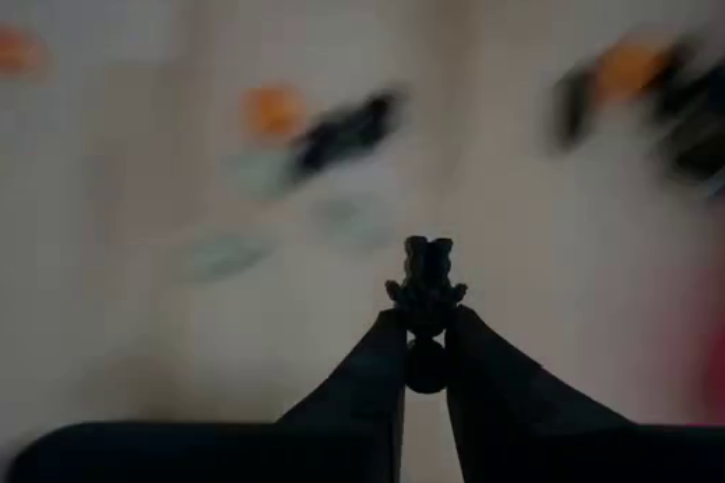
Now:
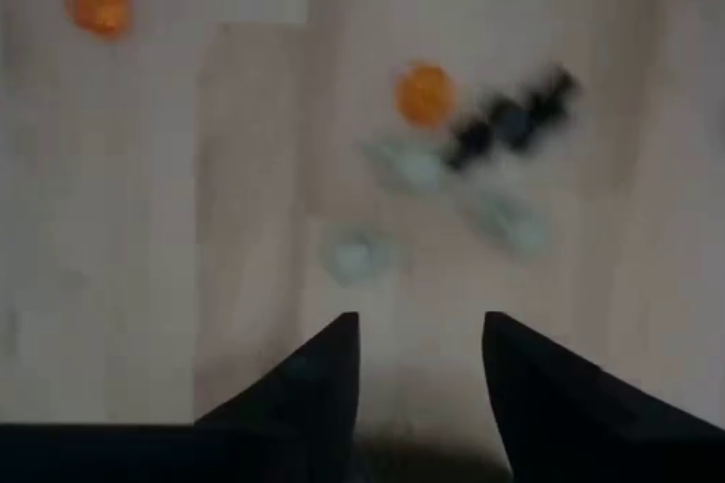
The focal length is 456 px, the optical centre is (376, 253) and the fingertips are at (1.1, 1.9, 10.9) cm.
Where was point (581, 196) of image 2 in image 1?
[418, 192]
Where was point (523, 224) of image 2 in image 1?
[368, 218]
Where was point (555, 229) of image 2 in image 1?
[397, 222]
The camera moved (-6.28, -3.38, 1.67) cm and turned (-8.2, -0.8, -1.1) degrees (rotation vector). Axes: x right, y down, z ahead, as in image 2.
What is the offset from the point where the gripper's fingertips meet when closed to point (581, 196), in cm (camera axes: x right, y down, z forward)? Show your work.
Match in image 1: (418, 192)
Lens distortion: small
Without the rotation = (418, 192) rotated by (8.2, 0.8, 1.1) degrees = (428, 125)
Disparity in x = 428 - 581 = -153 px
Pixels from centre = 428 - 376 = 52 px
Depth = (focal length * move right - pixels from centre * move ahead) / disparity = (456 * (-6.28) - 52 * 1.67) / (-153) = (-2863.68 - 86.84) / (-153) = -2950.52 / (-153) = 19.3 cm
Right of the camera = (x - centre x) * depth / focal length = (581 - 376) * 19.3 / 456 = 8.7 cm
Down from the camera = (y - centre y) * depth / focal length = (196 - 253) * 19.3 / 456 = -2.4 cm
Offset = (right, down, depth) - fingertips = (8.7, -2.4, 19.3) - (1.1, 1.9, 10.9) = (7.6, -4.3, 8.4) cm
Would the fingertips close on that exact spot? no
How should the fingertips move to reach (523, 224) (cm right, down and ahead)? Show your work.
Match in image 1: (368, 218)
Lens distortion: small
Without the rotation = (368, 218) rotated by (8.2, 0.8, 1.1) degrees = (376, 151)
Disparity in x = 376 - 523 = -147 px
Pixels from centre = 376 - 376 = 0 px
Depth = (focal length * move right - pixels from centre * move ahead) / disparity = (456 * (-6.28) - 0 * 1.67) / (-147) = (-2863.68 - 0) / (-147) = -2863.68 / (-147) = 19.5 cm
Right of the camera = (x - centre x) * depth / focal length = (523 - 376) * 19.5 / 456 = 6.3 cm
Down from the camera = (y - centre y) * depth / focal length = (224 - 253) * 19.5 / 456 = -1.2 cm
Offset = (right, down, depth) - fingertips = (6.3, -1.2, 19.5) - (1.1, 1.9, 10.9) = (5.2, -3.1, 8.6) cm
Would the fingertips close on that exact spot? no
